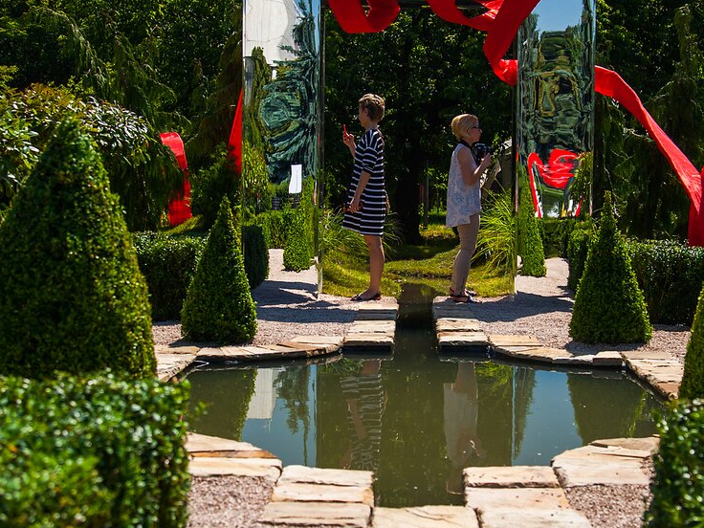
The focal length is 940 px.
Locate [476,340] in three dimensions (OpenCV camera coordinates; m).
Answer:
(1.10, 0.67, 8.22)

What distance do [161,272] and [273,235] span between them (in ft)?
7.23

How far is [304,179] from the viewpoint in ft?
35.5

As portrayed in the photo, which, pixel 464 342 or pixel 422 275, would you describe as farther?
pixel 422 275

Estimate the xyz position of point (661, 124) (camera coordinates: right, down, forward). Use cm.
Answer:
(419, -188, 1244)

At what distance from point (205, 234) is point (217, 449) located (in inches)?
297

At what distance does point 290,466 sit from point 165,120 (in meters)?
13.0

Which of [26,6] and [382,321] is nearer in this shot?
[382,321]

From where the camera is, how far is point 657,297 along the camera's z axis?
899 cm

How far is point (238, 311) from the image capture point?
314 inches

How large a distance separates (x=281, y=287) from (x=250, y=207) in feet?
3.60

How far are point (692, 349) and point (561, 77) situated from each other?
655 cm

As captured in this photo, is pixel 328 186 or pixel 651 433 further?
pixel 328 186

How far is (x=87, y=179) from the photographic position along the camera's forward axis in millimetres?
4262

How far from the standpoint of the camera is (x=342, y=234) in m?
14.2

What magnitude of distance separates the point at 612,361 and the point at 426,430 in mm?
2345

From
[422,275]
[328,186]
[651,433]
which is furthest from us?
[328,186]

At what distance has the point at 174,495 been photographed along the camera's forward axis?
302 cm

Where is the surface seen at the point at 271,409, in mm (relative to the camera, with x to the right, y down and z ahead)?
(-530, 961, 6240)

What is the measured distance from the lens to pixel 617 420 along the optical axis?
19.4 ft

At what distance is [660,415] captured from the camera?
3.46m

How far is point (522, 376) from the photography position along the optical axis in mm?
7296

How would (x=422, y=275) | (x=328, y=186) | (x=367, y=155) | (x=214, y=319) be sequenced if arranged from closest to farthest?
(x=214, y=319) < (x=367, y=155) < (x=422, y=275) < (x=328, y=186)
